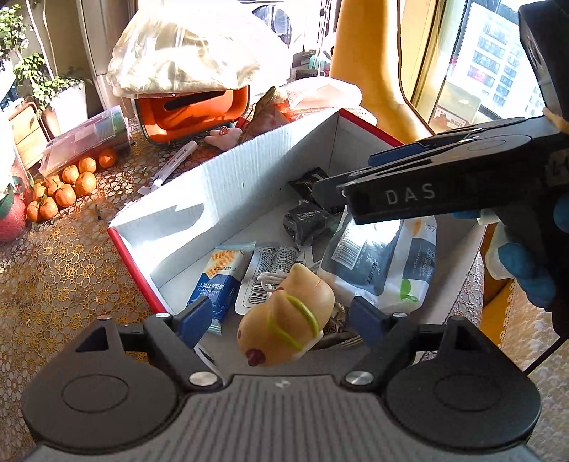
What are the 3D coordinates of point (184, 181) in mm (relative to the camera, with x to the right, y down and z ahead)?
(-79, -45, 203)

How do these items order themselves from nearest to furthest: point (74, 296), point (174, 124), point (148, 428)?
point (148, 428)
point (74, 296)
point (174, 124)

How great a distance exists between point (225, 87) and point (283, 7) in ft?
5.608

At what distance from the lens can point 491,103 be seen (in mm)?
1422

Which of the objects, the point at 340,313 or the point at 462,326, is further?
the point at 340,313

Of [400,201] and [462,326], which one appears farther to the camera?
[400,201]

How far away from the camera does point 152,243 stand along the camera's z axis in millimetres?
213

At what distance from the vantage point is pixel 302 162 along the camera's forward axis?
30.4cm

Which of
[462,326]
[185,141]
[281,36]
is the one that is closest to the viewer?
[462,326]

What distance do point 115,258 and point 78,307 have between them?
7.7 cm

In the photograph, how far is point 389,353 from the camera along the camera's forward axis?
69 mm

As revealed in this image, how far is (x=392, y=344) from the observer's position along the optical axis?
0.074m

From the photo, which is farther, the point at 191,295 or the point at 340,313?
the point at 191,295

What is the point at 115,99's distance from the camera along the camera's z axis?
46.50 inches

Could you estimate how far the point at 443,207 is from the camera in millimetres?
86

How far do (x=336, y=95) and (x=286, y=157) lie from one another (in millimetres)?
150

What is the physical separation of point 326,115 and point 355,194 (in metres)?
0.205

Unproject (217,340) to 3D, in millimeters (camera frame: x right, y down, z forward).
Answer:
(-59, 95, 227)

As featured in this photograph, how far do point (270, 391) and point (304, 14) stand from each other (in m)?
2.326

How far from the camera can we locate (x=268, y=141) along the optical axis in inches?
9.73

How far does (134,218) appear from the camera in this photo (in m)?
0.184

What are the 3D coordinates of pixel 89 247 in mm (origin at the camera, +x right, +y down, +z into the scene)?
(-251, 14, 283)

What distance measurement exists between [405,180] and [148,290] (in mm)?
149
